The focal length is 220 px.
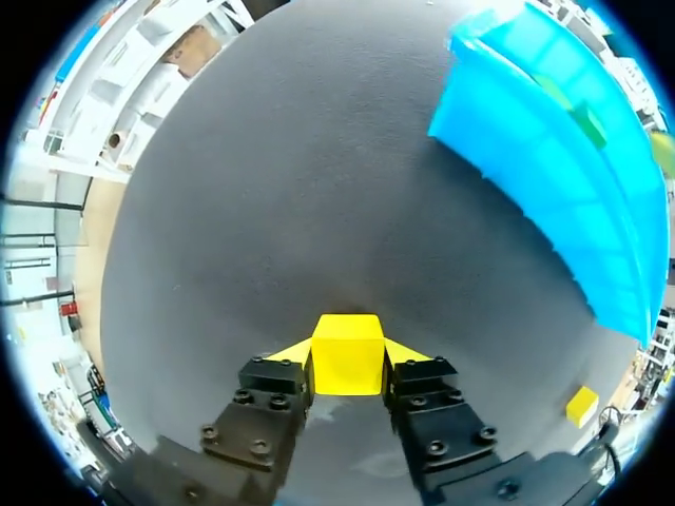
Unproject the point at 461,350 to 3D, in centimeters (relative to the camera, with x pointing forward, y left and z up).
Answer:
(11.0, -6.7, -5.5)

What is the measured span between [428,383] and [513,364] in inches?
3.79

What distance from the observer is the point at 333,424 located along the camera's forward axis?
0.392 ft

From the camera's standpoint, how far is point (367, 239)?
0.373 feet

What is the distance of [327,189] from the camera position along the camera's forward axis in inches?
4.53

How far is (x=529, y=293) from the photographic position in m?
0.10

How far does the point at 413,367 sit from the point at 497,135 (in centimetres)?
9.8

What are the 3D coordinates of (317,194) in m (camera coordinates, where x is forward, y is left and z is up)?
(0.115, 0.016, 0.034)

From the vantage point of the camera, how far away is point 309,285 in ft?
0.39

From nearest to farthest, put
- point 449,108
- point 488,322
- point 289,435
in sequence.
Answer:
point 289,435
point 449,108
point 488,322

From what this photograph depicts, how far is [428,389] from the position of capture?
0.07m

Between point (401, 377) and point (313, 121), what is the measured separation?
0.14 m

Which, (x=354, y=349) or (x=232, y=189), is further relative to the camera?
(x=232, y=189)

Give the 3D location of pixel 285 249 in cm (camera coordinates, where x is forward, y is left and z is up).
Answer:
(11.8, 3.4, 0.5)

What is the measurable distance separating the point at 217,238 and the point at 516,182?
170mm

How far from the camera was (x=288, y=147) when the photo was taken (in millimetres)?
116

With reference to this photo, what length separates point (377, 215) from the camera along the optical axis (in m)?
0.11

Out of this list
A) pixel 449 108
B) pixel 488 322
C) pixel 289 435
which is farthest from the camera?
pixel 488 322

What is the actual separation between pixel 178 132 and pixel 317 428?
258mm

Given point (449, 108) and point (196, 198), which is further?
point (196, 198)

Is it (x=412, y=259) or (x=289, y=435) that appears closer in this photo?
(x=289, y=435)

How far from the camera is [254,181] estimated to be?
4.68 inches

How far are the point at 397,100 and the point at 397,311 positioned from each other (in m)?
0.12
